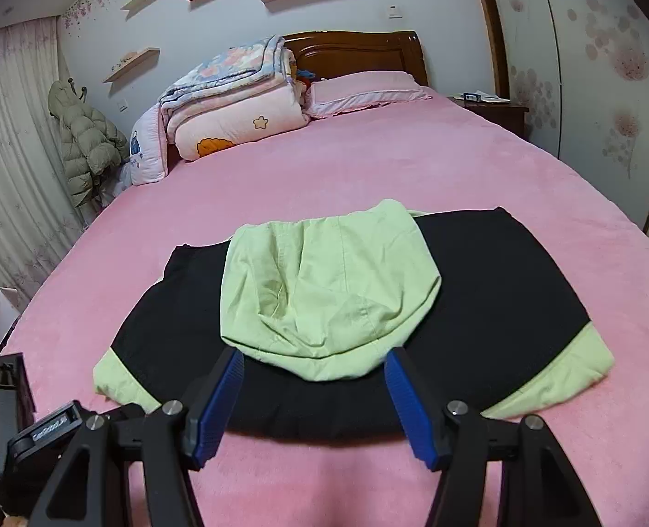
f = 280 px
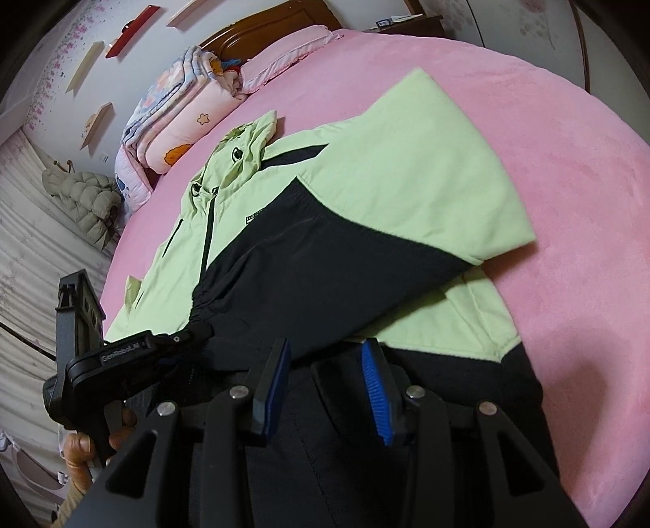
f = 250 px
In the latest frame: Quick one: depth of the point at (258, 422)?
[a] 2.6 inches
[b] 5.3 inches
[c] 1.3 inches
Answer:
a
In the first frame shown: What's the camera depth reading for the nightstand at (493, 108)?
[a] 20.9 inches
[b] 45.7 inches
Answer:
b
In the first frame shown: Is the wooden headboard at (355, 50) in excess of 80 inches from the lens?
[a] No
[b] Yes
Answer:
a
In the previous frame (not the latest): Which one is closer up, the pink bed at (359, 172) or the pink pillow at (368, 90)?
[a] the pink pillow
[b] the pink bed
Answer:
b
